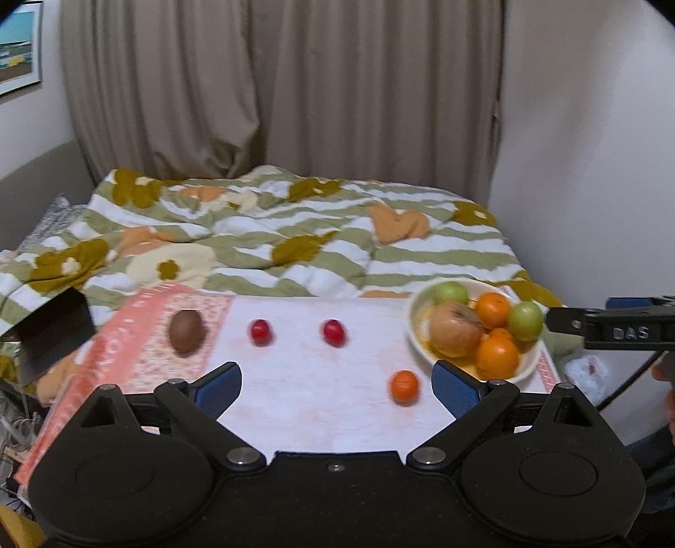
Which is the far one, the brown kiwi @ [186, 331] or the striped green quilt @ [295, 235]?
striped green quilt
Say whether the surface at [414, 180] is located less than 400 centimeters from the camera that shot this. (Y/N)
Y.
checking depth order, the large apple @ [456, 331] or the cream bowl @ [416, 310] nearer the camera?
large apple
